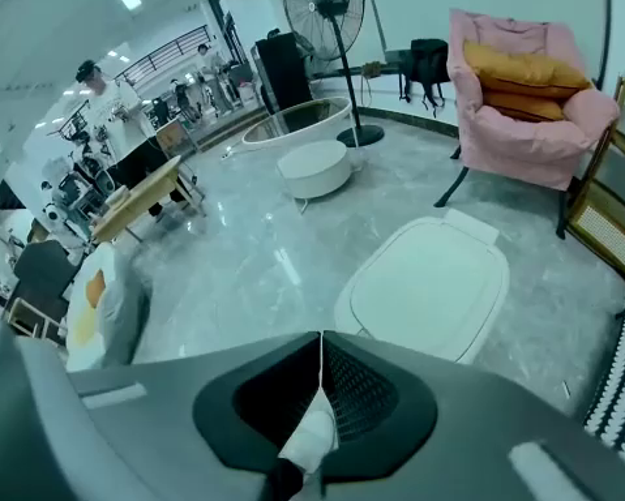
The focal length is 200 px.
the round white basket located at (303,158) distance from lens ... 44.1 inches
measured depth of point (419,299) ... 10.3 inches
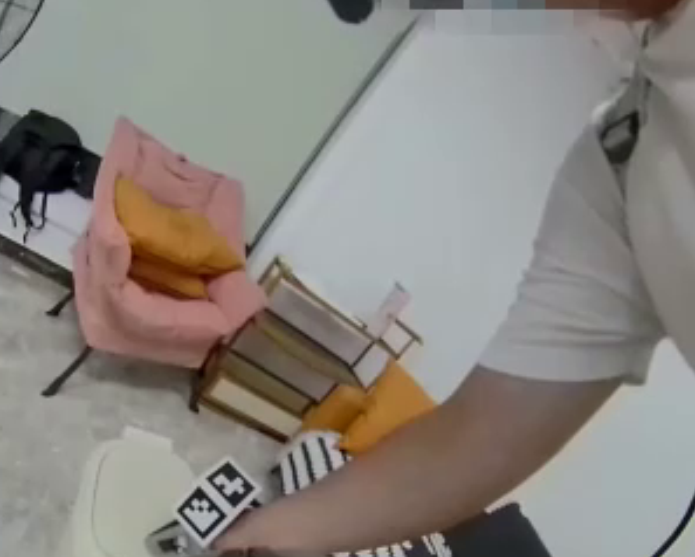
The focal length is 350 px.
the bin located at (115,502) distance from lens ... 15.4 inches
measured depth of point (73,120) ... 56.1 inches
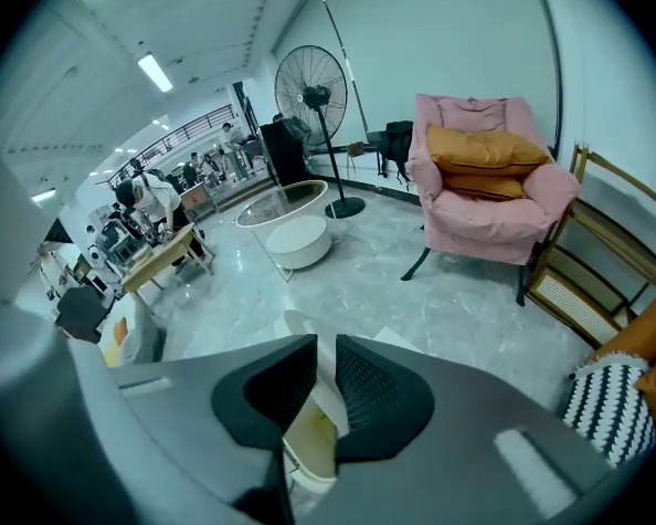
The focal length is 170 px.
the round white table located at (289,229) distance from lens ... 47.4 inches
measured depth of point (445,353) ... 21.4 inches
